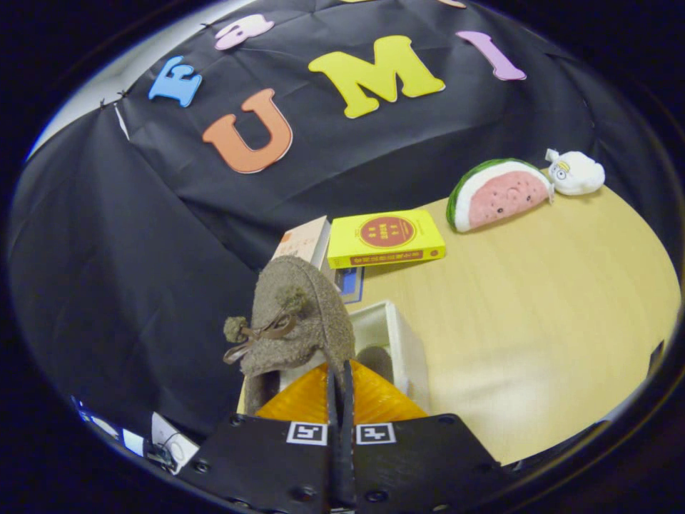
(1) depth from camera for the wooden table at (x=528, y=300)
Measure in inches. A rough figure will do. Tell me briefly.
Solution: Somewhere near 12 in.
(2) Which is the more faraway one, pixel (x=322, y=169) or pixel (x=511, y=290)? Tell me briefly.
Solution: The more distant is pixel (x=322, y=169).
(3) Okay, how far behind pixel (x=331, y=156) does pixel (x=281, y=220) sit in inches? A rough figure will do. Tell me briefly.
Solution: Roughly 7 in farther from the camera.
(4) Find the distance between the wooden table at (x=528, y=300) and pixel (x=281, y=220). Measure in inches. A rough figure will do. Tell me briefly.
Solution: It comes to 32 in.
(5) Nearer to camera: pixel (x=389, y=290), or pixel (x=477, y=388)? Tell me briefly.
Solution: Pixel (x=477, y=388) is in front.
(6) Depth estimate for pixel (x=511, y=350), please. Measure in inches. A rough figure will do. Tell me briefly.
Solution: The depth is 10 in.
(7) Kindly provide the distance between pixel (x=322, y=169) and pixel (x=511, y=290). Measure in inches. A rough figure will do. Tell me briefly.
Solution: Estimated: 26 in.
